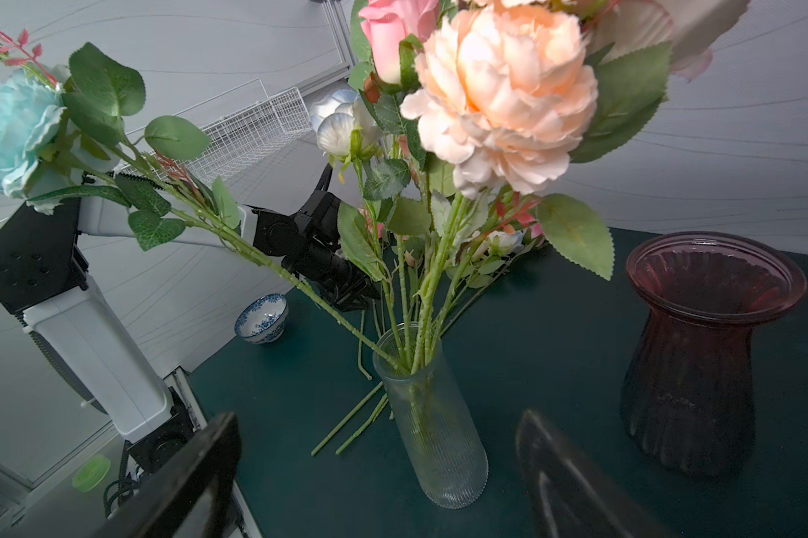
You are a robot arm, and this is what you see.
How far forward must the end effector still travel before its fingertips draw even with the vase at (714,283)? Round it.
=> 0.18 meters
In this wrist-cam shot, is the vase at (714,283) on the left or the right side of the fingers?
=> Right
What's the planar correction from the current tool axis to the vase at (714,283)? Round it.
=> 0.29 meters right, then 0.07 meters down
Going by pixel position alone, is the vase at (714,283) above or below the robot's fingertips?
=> Above
